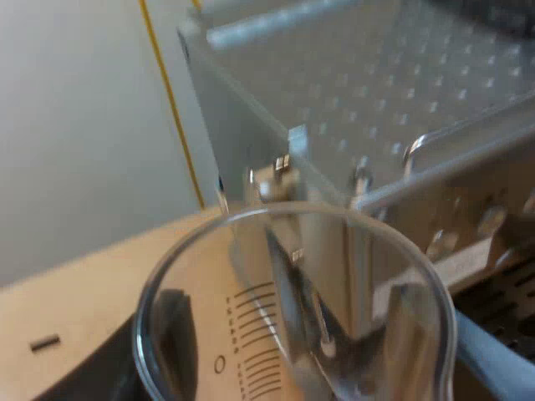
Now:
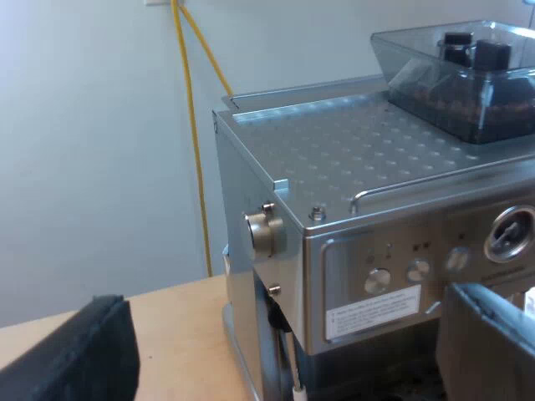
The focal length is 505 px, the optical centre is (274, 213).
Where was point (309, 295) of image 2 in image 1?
[357, 278]
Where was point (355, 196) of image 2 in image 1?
[410, 145]
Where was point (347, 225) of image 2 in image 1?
[404, 187]
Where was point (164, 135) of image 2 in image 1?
[118, 56]
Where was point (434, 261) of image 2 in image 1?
[507, 208]
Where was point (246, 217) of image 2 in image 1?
[251, 176]
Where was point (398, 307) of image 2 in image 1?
[462, 267]
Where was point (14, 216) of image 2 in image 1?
out of view
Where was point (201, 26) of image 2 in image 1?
out of view
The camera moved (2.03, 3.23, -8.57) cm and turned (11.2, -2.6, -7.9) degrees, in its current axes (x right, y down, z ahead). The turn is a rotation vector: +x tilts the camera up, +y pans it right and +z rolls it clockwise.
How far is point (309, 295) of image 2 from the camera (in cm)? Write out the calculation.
Match in image 1: (357, 278)
Lens distortion: small
Corrected for the turn = (357, 278) rotated by (-11.2, 2.6, 7.9) degrees = (368, 396)
Parallax in y = 396 - 295 = 101 px
Pixels from centre = 396 - 213 = 183 px
Depth = (focal length * move down - pixels from centre * move ahead) / parallax = (505 * 3.23 - 183 * (-8.57)) / 101 = (1631.15 - (-1568.31)) / 101 = 3199.46 / 101 = 31.7 cm
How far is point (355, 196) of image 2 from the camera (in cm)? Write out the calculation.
Match in image 1: (410, 145)
Lens distortion: small
Corrected for the turn = (410, 145) rotated by (-11.2, 2.6, 7.9) degrees = (436, 265)
Parallax in x = 436 - 355 = 81 px
Pixels from centre = 436 - 274 = 162 px
Depth = (focal length * move right - pixels from centre * move ahead) / parallax = (505 * 2.03 - 162 * (-8.57)) / 81 = (1025.15 - (-1388.34)) / 81 = 2413.49 / 81 = 29.8 cm
